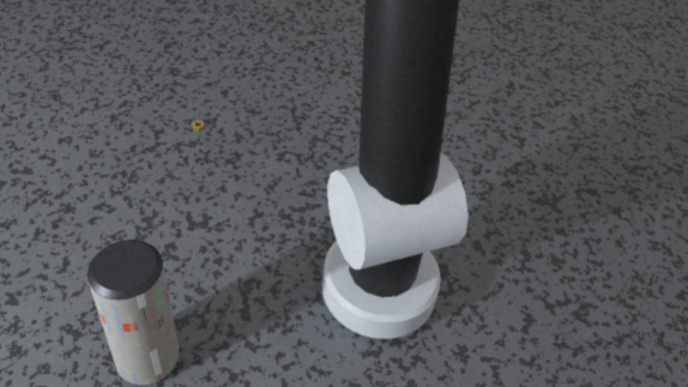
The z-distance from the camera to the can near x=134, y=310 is 18.1 in.
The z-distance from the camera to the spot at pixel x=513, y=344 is 23.6 in.
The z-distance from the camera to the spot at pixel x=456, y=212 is 20.3 in.
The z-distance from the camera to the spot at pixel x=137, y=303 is 17.9 in.
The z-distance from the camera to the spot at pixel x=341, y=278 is 23.2 in.
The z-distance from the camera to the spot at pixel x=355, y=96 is 32.9 in.
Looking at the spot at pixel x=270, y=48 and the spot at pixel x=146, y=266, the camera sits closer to the spot at pixel x=146, y=266.
